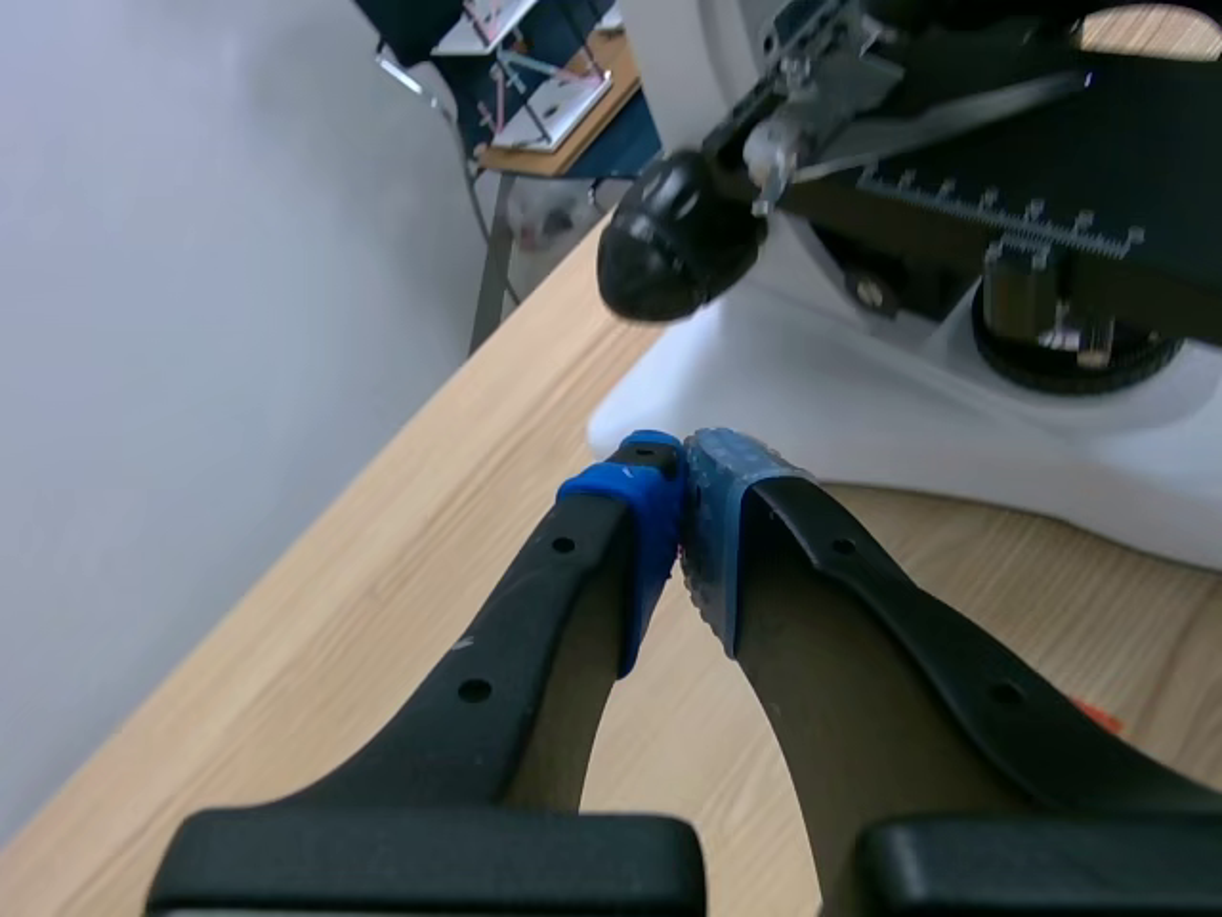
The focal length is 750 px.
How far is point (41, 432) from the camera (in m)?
0.96
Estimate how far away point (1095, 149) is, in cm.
15.4
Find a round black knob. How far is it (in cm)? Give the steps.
Location: (678, 237)
Edge pixels: (623, 198), (716, 297)
Apparent span = √((716 − 623)² + (297 − 198)²) = 136 px
True span ≈ 4.9 cm
Depth = focal length × true span / apparent span = 750 × 4.9 / 136 = 27.0 cm
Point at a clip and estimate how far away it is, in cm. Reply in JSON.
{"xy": [967, 115], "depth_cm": 17.2}
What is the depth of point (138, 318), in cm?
107.7
